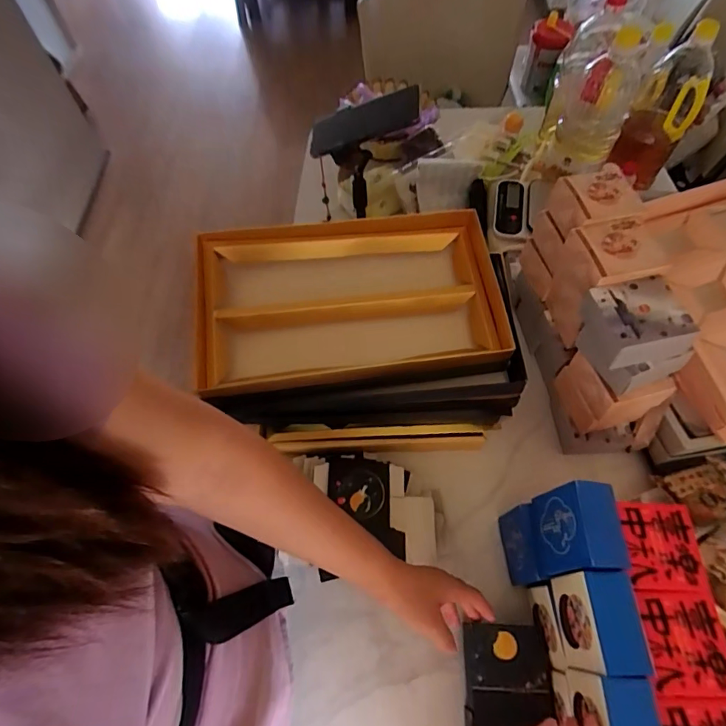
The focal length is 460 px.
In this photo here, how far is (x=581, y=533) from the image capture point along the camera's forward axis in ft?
1.557

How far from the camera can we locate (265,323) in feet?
2.019

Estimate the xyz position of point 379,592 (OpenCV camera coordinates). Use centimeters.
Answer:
(1.7, 22.8, 45.9)

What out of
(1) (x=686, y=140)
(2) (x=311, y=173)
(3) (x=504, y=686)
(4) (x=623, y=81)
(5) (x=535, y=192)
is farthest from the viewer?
(1) (x=686, y=140)

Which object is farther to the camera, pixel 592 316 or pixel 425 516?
pixel 425 516

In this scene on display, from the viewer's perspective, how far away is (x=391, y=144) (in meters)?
0.919

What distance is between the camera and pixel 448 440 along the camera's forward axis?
0.657 meters

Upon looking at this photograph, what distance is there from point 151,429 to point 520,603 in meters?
0.513

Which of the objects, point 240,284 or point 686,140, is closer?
point 240,284

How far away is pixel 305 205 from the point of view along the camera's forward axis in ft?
3.539

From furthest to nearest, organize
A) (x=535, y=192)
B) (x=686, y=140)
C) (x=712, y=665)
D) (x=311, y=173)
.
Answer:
(x=686, y=140) → (x=311, y=173) → (x=535, y=192) → (x=712, y=665)

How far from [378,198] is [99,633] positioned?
0.798 metres

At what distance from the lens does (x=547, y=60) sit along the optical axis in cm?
131.9

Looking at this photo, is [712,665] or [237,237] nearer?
[712,665]

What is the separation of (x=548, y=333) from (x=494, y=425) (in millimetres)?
168

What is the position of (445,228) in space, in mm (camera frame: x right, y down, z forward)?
(115, -188, 644)

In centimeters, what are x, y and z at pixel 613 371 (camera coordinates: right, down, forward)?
(29.0, 1.0, 53.3)

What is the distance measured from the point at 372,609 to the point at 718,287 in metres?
0.631

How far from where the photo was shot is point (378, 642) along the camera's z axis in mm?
574

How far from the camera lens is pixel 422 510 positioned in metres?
0.615

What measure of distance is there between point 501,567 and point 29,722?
54.0 cm

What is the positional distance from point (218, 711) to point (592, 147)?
916 mm

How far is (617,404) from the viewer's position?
1.853 ft
